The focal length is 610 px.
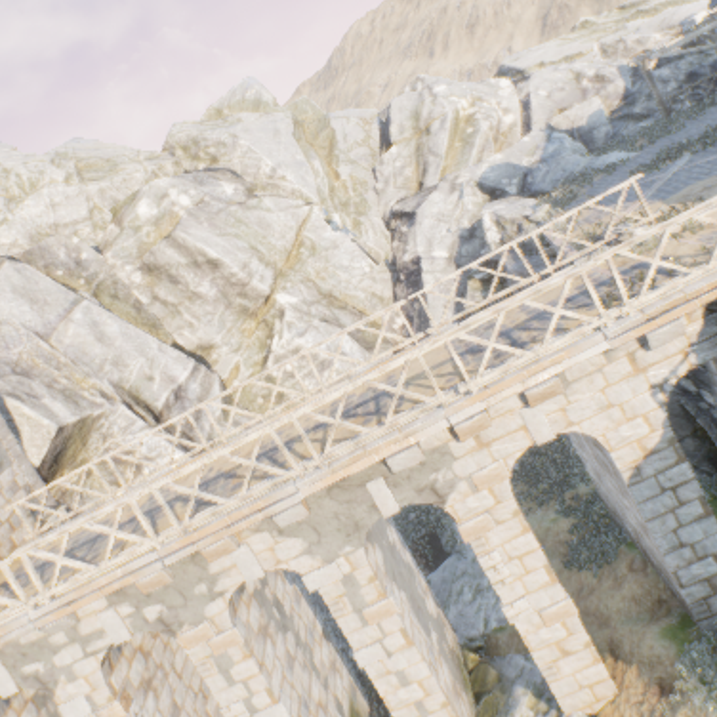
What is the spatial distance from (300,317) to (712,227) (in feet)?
55.5

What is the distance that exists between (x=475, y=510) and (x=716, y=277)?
5.75 meters

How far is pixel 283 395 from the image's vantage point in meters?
26.6

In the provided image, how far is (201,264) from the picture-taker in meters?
26.7

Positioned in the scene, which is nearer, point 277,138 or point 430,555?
point 430,555

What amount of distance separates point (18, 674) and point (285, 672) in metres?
5.48

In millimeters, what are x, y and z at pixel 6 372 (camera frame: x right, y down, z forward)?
(-12390, 451, 20604)

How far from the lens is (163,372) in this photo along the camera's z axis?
24.4 meters

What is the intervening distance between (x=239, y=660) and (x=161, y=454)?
10.9 metres

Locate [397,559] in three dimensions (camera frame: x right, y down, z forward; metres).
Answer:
(0.81, 4.50, 14.93)

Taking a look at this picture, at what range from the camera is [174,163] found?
30.7m

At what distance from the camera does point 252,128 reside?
31052 mm

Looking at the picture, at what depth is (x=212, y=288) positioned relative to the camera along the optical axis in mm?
26792

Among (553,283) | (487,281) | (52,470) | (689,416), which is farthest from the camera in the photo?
(487,281)

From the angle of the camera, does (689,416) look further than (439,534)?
No

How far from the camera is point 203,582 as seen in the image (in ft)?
40.5

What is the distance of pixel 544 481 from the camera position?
1982 centimetres

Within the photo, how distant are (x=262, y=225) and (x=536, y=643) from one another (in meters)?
20.9

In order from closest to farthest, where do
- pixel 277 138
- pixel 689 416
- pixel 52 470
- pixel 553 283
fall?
pixel 553 283
pixel 689 416
pixel 52 470
pixel 277 138

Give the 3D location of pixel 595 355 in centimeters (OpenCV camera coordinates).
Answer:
(410, -14, 1120)

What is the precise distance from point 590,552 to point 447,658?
4.36 m

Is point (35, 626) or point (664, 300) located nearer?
point (664, 300)

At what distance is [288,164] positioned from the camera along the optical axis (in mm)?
30045
